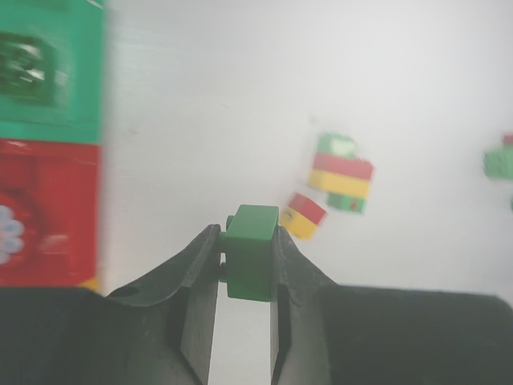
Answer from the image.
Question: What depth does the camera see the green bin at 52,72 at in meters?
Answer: around 0.258 m

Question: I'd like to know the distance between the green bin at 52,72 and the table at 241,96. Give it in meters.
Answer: around 0.166 m

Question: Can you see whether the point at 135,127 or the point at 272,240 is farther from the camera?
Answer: the point at 135,127

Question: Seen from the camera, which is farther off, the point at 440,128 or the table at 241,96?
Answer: the point at 440,128

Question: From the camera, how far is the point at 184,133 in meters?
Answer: around 0.309 m

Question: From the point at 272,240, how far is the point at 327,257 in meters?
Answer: around 0.291 m

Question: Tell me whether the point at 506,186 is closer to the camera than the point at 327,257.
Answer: no

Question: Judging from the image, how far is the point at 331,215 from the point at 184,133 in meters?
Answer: around 0.199 m

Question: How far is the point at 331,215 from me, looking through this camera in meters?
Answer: around 0.385 m

